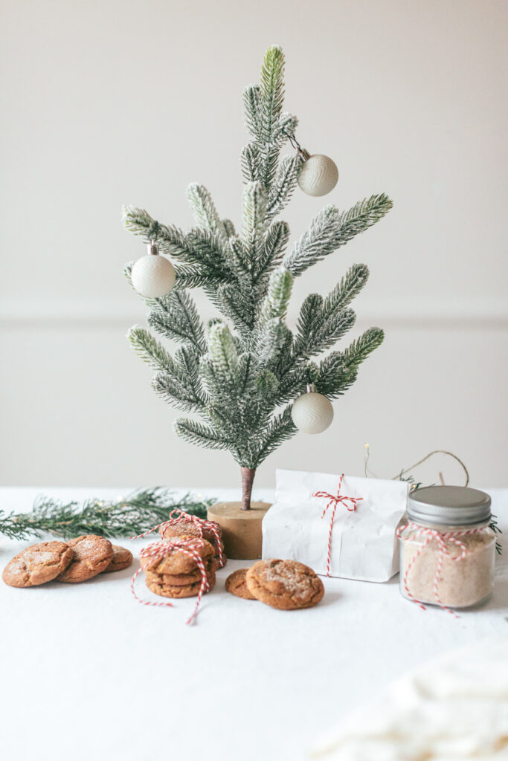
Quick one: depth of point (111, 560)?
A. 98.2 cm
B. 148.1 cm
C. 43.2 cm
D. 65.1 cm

A

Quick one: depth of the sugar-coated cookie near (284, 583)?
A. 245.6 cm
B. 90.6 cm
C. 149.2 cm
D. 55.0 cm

B

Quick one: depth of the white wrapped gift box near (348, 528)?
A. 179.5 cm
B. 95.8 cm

B

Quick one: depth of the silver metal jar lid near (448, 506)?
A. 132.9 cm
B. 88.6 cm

B

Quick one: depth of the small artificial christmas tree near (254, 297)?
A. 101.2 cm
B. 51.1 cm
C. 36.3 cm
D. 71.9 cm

A

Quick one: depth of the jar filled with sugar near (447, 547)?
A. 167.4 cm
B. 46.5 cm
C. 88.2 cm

C

